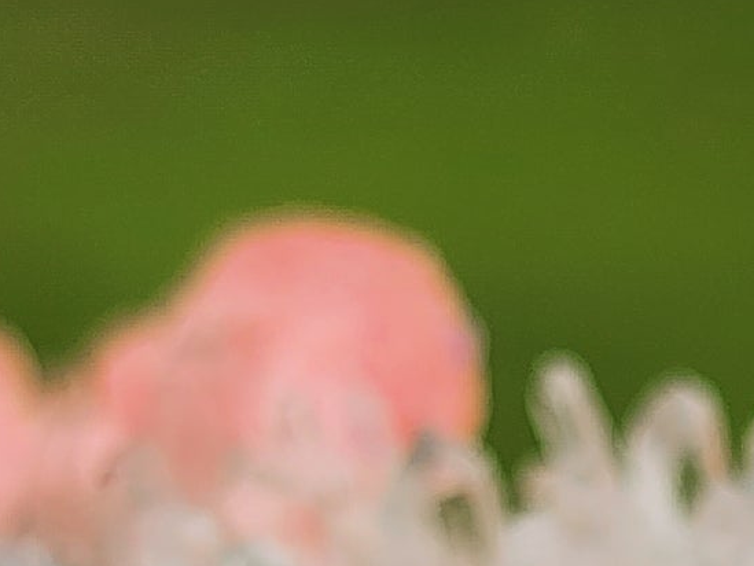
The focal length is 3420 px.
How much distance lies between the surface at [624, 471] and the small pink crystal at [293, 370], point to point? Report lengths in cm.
2cm
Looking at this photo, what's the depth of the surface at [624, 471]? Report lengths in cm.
15cm
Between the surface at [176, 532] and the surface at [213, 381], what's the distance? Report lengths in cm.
1cm
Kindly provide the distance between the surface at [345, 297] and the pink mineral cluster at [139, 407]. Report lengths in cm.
1cm
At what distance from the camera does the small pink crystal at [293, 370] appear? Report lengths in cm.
16cm
